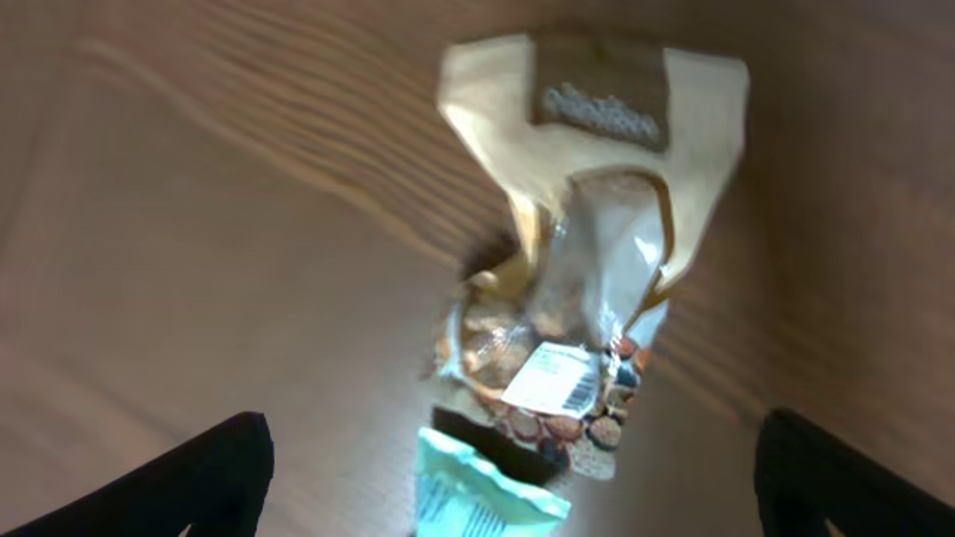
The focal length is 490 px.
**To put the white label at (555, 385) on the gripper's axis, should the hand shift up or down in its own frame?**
Down.

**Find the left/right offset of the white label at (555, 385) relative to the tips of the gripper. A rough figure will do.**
Right 4cm.

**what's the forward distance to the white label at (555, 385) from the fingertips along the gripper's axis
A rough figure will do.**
12cm.

